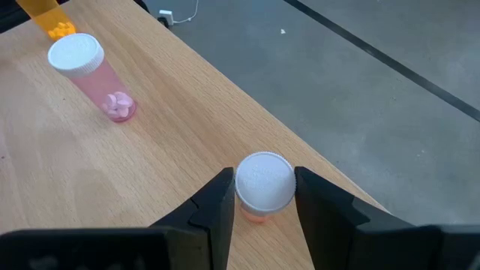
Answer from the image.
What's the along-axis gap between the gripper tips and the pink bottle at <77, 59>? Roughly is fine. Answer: Approximately 4 cm.
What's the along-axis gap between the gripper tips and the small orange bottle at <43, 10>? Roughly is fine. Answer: Approximately 11 cm.
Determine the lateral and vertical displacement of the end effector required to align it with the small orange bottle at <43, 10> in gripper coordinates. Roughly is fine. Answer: The gripper should go 17 cm to the left and 8 cm up.
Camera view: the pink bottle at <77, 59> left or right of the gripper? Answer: Left, judging by the image.
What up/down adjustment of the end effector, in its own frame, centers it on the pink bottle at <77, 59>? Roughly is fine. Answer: The TCP, moving up or down in gripper coordinates to center on the pink bottle at <77, 59>, needs to go 5 cm up.
